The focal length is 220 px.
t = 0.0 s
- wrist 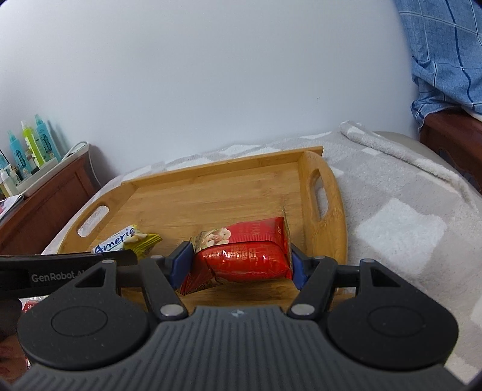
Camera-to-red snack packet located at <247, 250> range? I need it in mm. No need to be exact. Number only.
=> 125
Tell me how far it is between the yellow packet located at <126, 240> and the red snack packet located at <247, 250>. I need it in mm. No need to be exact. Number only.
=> 121
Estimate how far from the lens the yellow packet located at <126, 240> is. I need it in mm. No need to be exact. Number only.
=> 182
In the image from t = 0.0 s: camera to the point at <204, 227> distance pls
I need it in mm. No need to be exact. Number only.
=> 250
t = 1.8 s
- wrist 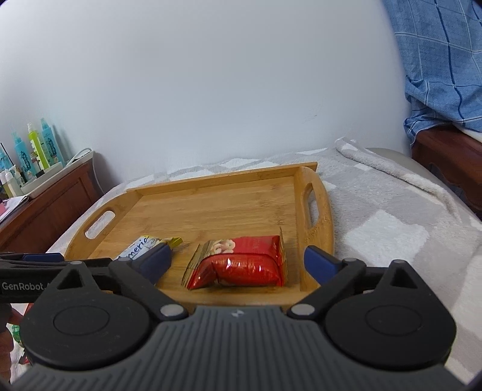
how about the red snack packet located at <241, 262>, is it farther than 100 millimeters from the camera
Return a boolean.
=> True
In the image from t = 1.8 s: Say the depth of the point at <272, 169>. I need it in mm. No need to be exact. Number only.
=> 361
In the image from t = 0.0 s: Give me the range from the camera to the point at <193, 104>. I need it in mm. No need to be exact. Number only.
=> 526
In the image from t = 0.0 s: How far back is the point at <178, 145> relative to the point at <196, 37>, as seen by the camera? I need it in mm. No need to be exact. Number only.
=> 165
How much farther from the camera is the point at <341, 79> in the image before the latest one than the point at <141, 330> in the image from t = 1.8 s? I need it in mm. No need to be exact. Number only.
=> 386
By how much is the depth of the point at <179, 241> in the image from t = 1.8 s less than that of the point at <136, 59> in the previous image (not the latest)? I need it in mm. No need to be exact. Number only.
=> 220
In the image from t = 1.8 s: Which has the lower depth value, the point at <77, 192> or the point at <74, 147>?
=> point at <77, 192>
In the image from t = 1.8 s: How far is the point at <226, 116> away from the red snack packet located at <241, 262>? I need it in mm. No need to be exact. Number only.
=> 451
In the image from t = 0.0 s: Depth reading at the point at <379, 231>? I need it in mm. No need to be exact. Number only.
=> 185
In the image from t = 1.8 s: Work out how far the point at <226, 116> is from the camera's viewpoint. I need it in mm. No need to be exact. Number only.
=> 549
